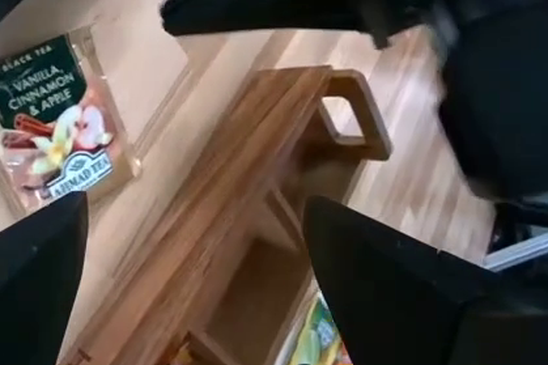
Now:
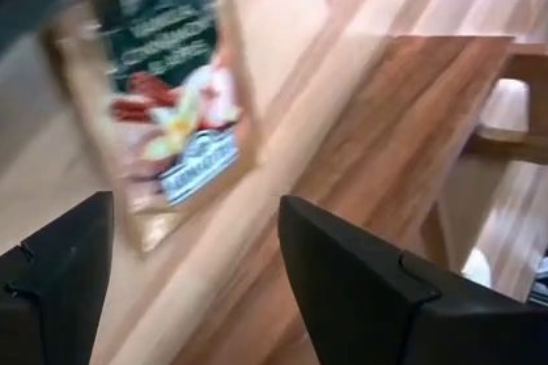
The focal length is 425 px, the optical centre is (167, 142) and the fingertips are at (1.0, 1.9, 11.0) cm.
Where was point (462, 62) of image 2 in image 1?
[296, 86]
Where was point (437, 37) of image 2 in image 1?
[285, 69]
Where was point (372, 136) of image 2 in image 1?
[231, 148]
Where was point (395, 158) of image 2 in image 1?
[244, 163]
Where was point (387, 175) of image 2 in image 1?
[237, 177]
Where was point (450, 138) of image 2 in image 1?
[279, 143]
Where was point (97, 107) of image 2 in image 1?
out of view
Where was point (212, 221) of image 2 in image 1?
[100, 221]
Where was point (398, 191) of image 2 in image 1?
[241, 188]
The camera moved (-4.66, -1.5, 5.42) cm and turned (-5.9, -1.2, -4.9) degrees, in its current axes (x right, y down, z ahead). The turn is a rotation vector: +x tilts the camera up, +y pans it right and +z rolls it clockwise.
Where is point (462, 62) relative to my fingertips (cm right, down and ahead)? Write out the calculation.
In image 1: (296, 86)
Lens distortion: small
Without the rotation = (296, 86) rotated by (5.9, 1.2, 4.9) degrees = (315, 52)
Disparity in x = 315 - 462 = -147 px
Pixels from centre = 315 - 167 = 148 px
Depth = (focal length · move right - pixels from centre · move ahead) / disparity = (425 · (-4.66) - 148 · 5.42) / (-147) = (-1980.5 - 802.16) / (-147) = -2782.66 / (-147) = 18.9 cm
Right of the camera ≈ 13.3 cm
Down from the camera ≈ -3.6 cm
From the fingertips = (right, down, depth) - fingertips = (13.3, -3.6, 18.9) - (1.0, 1.9, 11.0) = (12.3, -5.5, 7.9) cm
Would closing now pinch that exact spot? no
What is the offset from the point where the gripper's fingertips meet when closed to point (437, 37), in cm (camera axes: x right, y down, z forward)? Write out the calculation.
In image 1: (285, 69)
Lens distortion: small
Without the rotation = (285, 69) rotated by (5.9, 1.2, 4.9) degrees = (305, 34)
Disparity in x = 305 - 437 = -132 px
Pixels from centre = 305 - 167 = 138 px
Depth = (focal length · move right - pixels from centre · move ahead) / disparity = (425 · (-4.66) - 138 · 5.42) / (-132) = (-1980.5 - 747.96) / (-132) = -2728.46 / (-132) = 20.7 cm
Right of the camera ≈ 13.3 cm
Down from the camera ≈ -5.2 cm
From the fingertips = (right, down, depth) - fingertips = (13.3, -5.2, 20.7) - (1.0, 1.9, 11.0) = (12.3, -7.1, 9.7) cm
Would closing now pinch that exact spot? no
